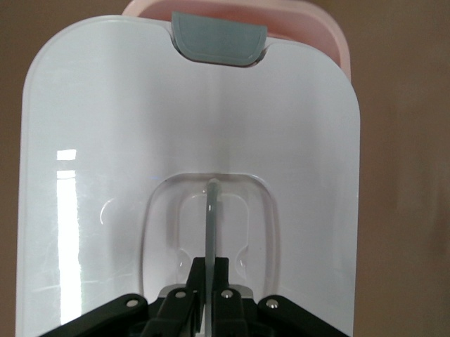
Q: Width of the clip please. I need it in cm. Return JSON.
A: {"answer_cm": 2.9}
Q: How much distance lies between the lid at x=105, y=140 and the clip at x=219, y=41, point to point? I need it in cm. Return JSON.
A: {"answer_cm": 9.9}
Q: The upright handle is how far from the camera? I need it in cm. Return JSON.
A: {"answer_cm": 17.5}
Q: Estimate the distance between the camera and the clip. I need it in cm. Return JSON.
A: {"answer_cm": 18.0}
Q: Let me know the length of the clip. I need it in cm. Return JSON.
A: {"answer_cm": 6.1}
